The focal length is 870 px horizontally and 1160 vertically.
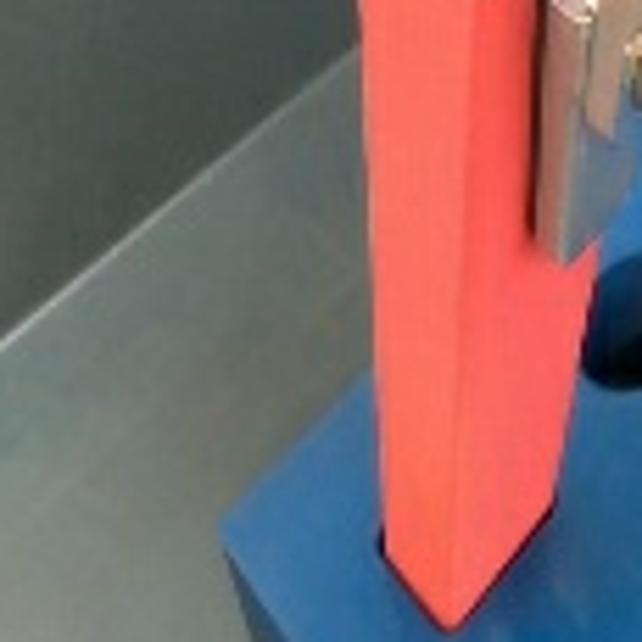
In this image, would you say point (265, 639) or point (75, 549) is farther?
point (75, 549)

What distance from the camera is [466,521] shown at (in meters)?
0.181

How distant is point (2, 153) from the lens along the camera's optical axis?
31.1 centimetres

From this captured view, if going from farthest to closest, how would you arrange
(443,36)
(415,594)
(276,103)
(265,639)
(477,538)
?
1. (276,103)
2. (265,639)
3. (415,594)
4. (477,538)
5. (443,36)

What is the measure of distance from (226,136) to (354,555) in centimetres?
17.8

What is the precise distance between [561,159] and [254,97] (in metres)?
0.259

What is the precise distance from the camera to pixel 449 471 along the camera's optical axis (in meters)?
0.168

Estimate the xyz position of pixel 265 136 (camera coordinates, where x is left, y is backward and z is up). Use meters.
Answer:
(0.022, -0.369, 0.057)

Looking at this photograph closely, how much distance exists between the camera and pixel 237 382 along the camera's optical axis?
1.030 ft

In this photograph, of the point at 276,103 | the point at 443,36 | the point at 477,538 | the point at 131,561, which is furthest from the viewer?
the point at 276,103

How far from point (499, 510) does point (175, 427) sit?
14.6cm

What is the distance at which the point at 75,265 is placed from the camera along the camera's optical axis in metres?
0.341

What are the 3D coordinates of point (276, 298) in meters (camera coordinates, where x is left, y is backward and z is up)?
(0.015, -0.329, 0.006)

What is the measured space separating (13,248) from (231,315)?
77 millimetres

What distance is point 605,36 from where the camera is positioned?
0.104 meters

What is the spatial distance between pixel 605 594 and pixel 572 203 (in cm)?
11.4

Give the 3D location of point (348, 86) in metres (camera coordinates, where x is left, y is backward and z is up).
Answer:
(-0.013, -0.379, 0.076)

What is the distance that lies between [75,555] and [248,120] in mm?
149

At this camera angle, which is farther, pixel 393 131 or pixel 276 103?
pixel 276 103

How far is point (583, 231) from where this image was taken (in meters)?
0.132

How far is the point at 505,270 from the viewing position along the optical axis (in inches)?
5.49

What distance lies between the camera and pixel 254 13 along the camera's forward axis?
1.154 ft

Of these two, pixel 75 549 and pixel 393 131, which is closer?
pixel 393 131
